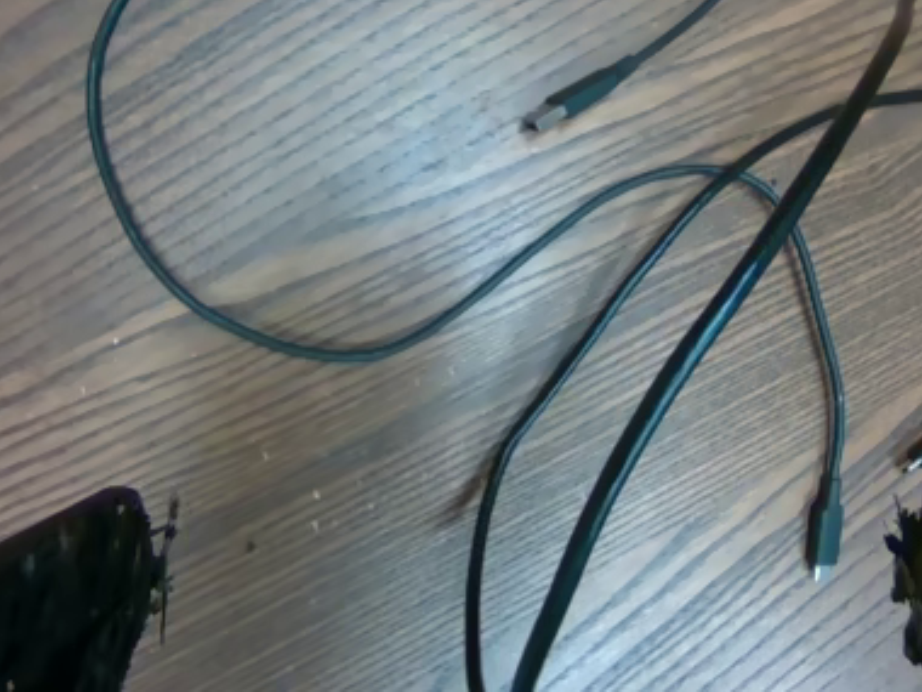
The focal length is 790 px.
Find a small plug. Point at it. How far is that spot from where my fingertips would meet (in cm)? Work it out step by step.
Where the fingertips would meet: at (533, 535), depth: about 9.5 cm
Small plug: at (826, 518), depth: about 31.0 cm
Forward = object depth - fingertip depth = 31.0 - 9.5 = 21.5 cm
Right of the fingertips: about 11.3 cm
Down from the fingertips: about 7.0 cm
Distance = sqrt(forward^2 + right^2 + down^2) = sqrt(21.5^2 + 11.3^2 + 7.0^2) = 25.3 cm
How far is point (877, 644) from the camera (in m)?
0.319
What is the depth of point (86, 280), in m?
0.270
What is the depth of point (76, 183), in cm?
27.0
